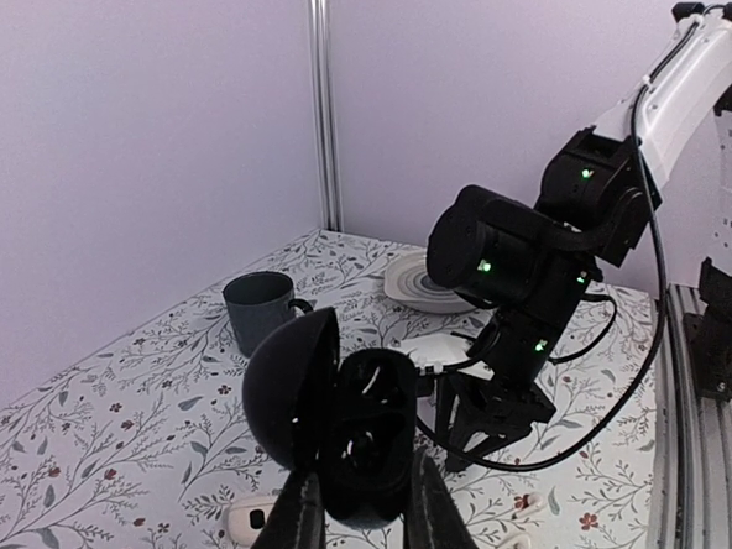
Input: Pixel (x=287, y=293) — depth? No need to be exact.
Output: Approx. 54 centimeters
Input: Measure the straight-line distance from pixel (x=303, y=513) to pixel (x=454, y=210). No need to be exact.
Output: Approx. 24 centimeters
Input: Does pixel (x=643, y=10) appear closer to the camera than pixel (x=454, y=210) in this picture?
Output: No
